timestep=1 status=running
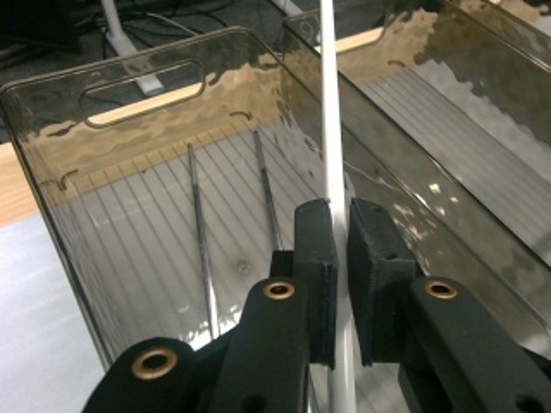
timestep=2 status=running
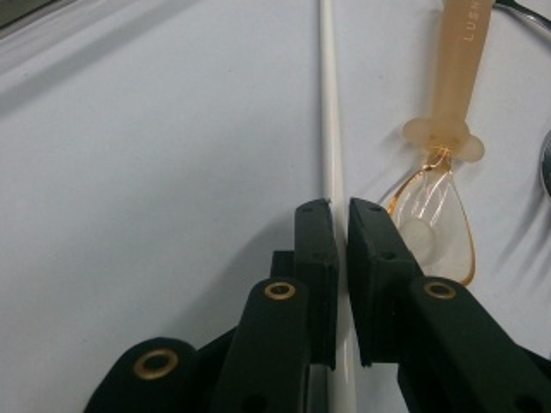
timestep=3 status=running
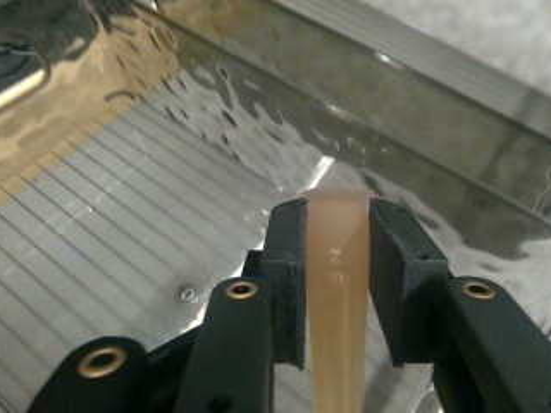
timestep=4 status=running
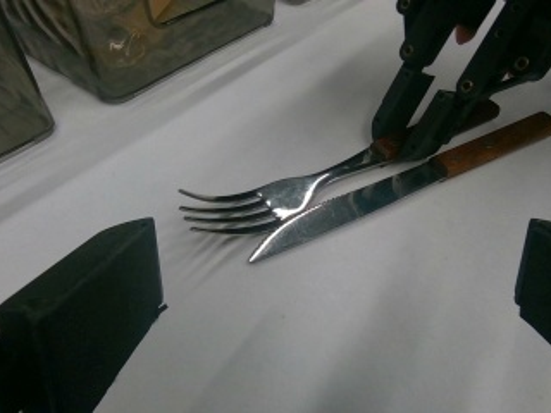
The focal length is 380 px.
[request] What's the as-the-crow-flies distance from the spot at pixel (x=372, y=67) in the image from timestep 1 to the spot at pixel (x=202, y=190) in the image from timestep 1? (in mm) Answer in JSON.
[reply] {"estimate_mm": 214}
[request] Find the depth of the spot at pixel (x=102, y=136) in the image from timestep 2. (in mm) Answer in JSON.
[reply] {"estimate_mm": 126}
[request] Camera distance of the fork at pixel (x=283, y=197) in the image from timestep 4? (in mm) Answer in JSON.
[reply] {"estimate_mm": 176}
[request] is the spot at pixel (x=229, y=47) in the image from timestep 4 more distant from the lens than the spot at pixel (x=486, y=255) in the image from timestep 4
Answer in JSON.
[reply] {"estimate": true}
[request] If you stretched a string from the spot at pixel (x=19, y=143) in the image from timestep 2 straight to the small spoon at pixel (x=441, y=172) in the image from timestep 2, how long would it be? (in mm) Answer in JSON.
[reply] {"estimate_mm": 136}
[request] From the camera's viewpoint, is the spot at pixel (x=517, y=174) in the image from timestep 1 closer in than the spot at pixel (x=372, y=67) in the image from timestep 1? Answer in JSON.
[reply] {"estimate": true}
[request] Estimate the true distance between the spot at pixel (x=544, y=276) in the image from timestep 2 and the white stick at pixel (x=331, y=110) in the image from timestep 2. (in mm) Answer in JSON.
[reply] {"estimate_mm": 88}
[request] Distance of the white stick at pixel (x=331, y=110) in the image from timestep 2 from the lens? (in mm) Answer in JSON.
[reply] {"estimate_mm": 132}
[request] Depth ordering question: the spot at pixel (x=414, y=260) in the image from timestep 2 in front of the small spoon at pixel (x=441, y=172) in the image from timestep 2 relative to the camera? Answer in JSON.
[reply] {"estimate": true}
